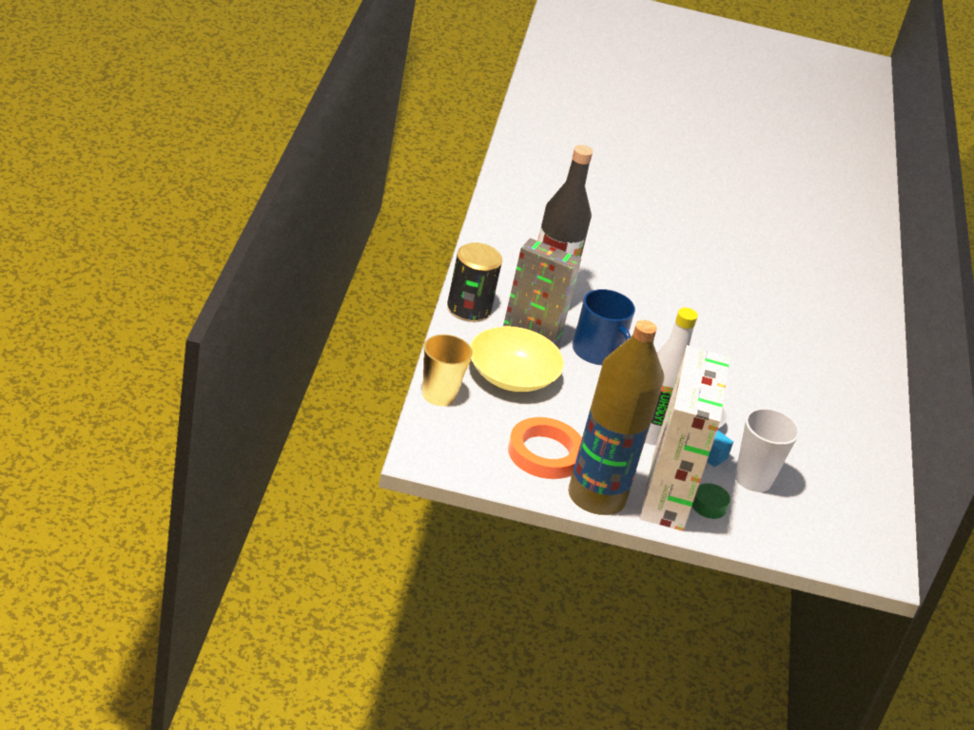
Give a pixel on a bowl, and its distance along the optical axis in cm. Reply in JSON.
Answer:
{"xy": [516, 358], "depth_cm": 277.8}

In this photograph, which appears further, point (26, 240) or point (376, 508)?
point (26, 240)

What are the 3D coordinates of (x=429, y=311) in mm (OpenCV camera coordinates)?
(-133, -124, 4054)

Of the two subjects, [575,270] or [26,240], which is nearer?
[575,270]

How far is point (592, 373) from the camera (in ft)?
9.155

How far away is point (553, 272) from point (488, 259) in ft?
0.401

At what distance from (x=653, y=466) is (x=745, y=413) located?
302 mm

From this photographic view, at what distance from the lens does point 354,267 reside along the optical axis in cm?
408.7

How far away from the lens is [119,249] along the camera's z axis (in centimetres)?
403.0

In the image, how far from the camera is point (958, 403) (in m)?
2.556

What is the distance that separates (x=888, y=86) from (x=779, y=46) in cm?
25.4

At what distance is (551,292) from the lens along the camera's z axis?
274.7cm

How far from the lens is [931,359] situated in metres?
2.793

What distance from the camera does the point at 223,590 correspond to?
10.582 ft

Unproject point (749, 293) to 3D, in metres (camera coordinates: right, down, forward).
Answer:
(0.456, -0.125, 3.051)

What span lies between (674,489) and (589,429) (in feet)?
0.497

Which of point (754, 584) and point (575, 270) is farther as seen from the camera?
point (754, 584)

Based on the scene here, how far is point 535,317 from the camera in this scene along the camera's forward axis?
2.785 m
